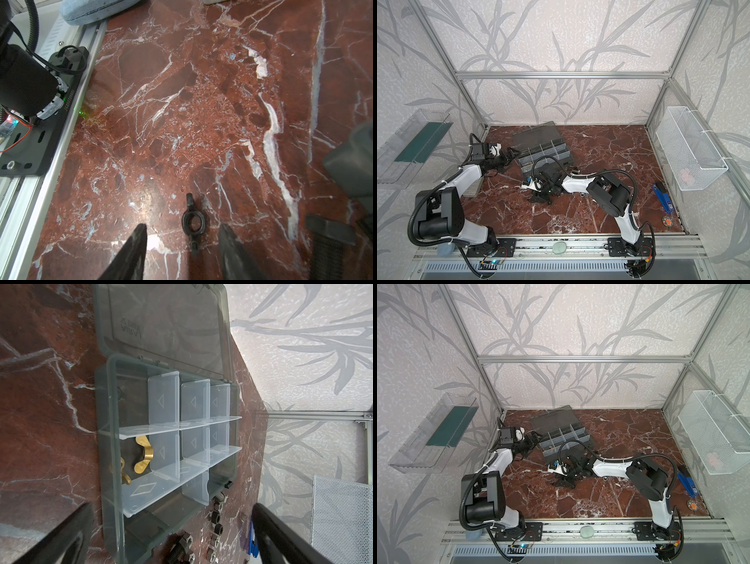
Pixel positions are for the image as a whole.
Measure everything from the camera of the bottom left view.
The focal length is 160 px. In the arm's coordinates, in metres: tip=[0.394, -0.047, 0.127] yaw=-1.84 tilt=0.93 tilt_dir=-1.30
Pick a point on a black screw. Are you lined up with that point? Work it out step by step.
Black screw: at (176, 551)
Spot straight below the gripper: (111, 481)
Error right in the image ≈ 0.133 m
Error up in the image ≈ -0.162 m
Image right, in the arm's axes = (cos(yaw), sin(yaw)) = (cos(-1.84), sin(-1.84)) = (-0.266, -0.964)
Image up, in the arm's axes = (-sin(yaw), cos(yaw)) = (0.964, -0.266)
Move = error right × image right + error up × image up = 0.133 × (-0.266, -0.964) + (-0.162) × (0.964, -0.266) = (-0.192, -0.085) m
Target = tip + move = (0.394, -0.047) + (-0.192, -0.085) = (0.202, -0.132) m
Distance to move = √((-0.192)² + (-0.085)²) = 0.210 m
Lined up (within 0.02 m)? 0.210 ≥ 0.02, so no
